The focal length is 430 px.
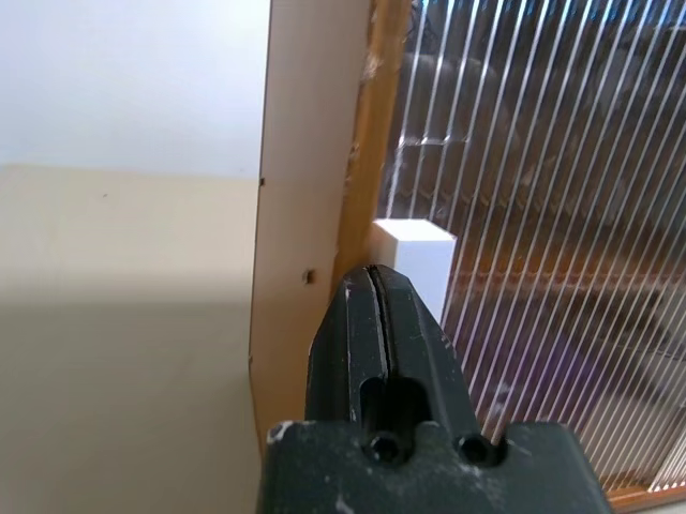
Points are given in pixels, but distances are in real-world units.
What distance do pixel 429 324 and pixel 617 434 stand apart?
16.8 cm

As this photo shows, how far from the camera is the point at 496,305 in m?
0.145

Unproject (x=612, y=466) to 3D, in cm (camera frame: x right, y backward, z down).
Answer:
(12.3, -19.1, 9.5)

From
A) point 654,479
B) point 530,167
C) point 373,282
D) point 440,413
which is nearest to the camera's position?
point 440,413

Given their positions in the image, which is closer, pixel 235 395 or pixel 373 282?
pixel 373 282

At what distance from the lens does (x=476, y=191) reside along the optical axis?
0.406 ft

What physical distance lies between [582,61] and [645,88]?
0.086 feet

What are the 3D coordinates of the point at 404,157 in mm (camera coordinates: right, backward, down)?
(16, -111, -26)

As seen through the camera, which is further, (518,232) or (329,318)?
(518,232)

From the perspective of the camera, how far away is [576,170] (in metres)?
0.132

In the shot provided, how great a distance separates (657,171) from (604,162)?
0.025m

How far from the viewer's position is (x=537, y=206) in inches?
5.26

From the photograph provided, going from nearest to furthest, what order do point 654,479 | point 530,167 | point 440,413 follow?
point 440,413
point 530,167
point 654,479

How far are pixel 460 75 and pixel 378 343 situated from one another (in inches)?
3.01

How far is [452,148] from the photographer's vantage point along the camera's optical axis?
0.382 ft

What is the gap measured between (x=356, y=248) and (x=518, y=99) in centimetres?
6.2

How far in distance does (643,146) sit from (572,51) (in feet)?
0.141

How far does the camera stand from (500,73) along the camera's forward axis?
0.373ft

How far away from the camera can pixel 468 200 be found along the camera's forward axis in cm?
12.4

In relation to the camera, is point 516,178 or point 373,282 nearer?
point 373,282

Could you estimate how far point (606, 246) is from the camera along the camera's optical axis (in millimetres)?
149

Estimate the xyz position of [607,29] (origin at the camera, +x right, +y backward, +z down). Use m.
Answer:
(0.075, -0.119, -0.065)

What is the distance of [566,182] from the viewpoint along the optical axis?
0.435 feet
